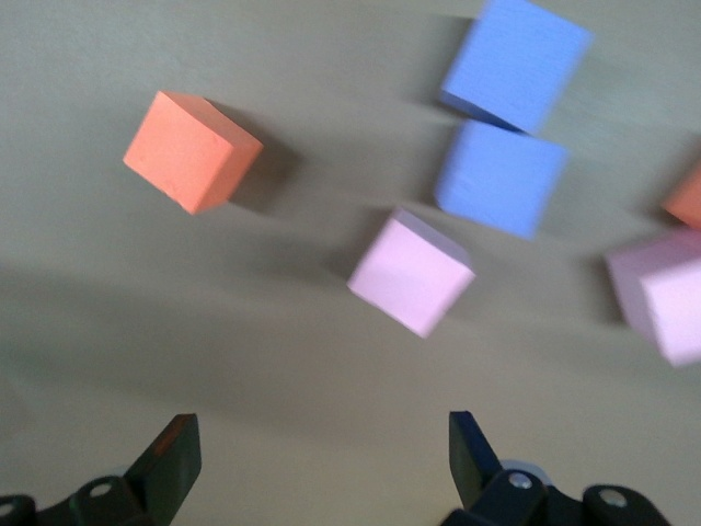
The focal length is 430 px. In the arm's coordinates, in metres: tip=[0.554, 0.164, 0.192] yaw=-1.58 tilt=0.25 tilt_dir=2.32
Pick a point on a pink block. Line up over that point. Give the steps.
Pink block: pixel (412, 274)
Where the gripper would land: (371, 293)
Offset right in the image: about 0.028 m
Offset up in the image: about 0.014 m
Image right, in the arm's axes = (cos(yaw), sin(yaw)) = (cos(-1.58), sin(-1.58)) = (-0.009, -1.000)
Image up, in the arm's axes = (-sin(yaw), cos(yaw)) = (1.000, -0.009)
Move = offset right * image right + offset up * image up = 0.028 * (-0.009, -1.000) + 0.014 * (1.000, -0.009) = (0.014, -0.028) m
Target = tip + move = (0.554, 0.164) + (0.014, -0.028) = (0.568, 0.136) m
Distance to move = sqrt(0.014^2 + (-0.028)^2) = 0.031 m
Lined up before the move (within 0.02 m)? 0.031 >= 0.02, so no
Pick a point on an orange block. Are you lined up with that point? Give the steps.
Orange block: pixel (188, 150)
Where the gripper would land: (371, 293)
Offset right in the image: about -0.126 m
Offset up in the image: about 0.098 m
Image right, in the arm's axes = (cos(yaw), sin(yaw)) = (cos(-1.58), sin(-1.58)) = (-0.009, -1.000)
Image up, in the arm's axes = (-sin(yaw), cos(yaw)) = (1.000, -0.009)
Move = offset right * image right + offset up * image up = -0.126 * (-0.009, -1.000) + 0.098 * (1.000, -0.009) = (0.099, 0.125) m
Target = tip + move = (0.554, 0.164) + (0.099, 0.125) = (0.653, 0.289) m
Distance to move = sqrt(0.099^2 + 0.125^2) = 0.159 m
Lined up (within 0.02 m)? 0.159 >= 0.02, so no
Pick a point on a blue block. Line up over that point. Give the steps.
Blue block: pixel (500, 174)
Where the gripper would land: (371, 293)
Offset right in the image: about 0.080 m
Offset up in the image: about 0.082 m
Image right, in the arm's axes = (cos(yaw), sin(yaw)) = (cos(-1.58), sin(-1.58)) = (-0.009, -1.000)
Image up, in the arm's axes = (-sin(yaw), cos(yaw)) = (1.000, -0.009)
Move = offset right * image right + offset up * image up = 0.080 * (-0.009, -1.000) + 0.082 * (1.000, -0.009) = (0.081, -0.081) m
Target = tip + move = (0.554, 0.164) + (0.081, -0.081) = (0.635, 0.083) m
Distance to move = sqrt(0.081^2 + (-0.081)^2) = 0.115 m
Lined up before the move (within 0.02 m)? 0.115 >= 0.02, so no
